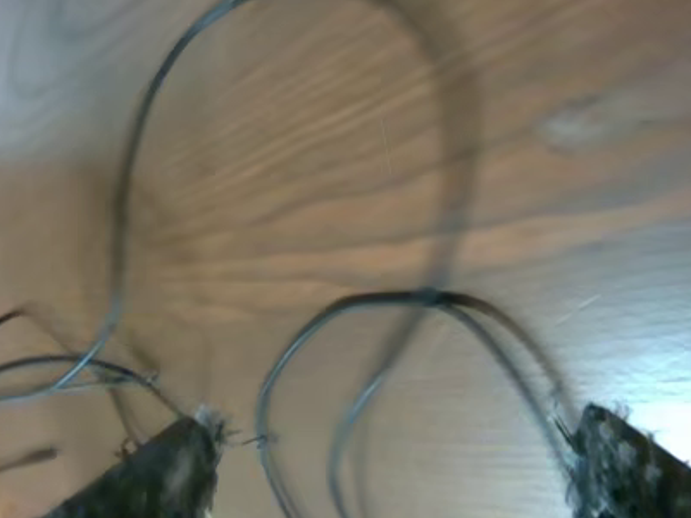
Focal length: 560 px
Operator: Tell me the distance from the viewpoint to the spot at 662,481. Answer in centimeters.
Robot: Roughly 7.1 centimeters from the viewpoint.
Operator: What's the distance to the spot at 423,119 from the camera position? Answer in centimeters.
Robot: 23.2 centimeters, roughly.
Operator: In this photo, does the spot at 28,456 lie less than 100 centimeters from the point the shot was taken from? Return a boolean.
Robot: True
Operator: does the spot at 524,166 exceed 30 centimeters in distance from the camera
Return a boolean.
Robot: False
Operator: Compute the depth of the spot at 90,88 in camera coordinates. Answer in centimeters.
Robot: It's about 42.0 centimeters away.
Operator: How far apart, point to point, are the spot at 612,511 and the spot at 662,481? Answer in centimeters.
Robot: I'd say 1.4 centimeters.
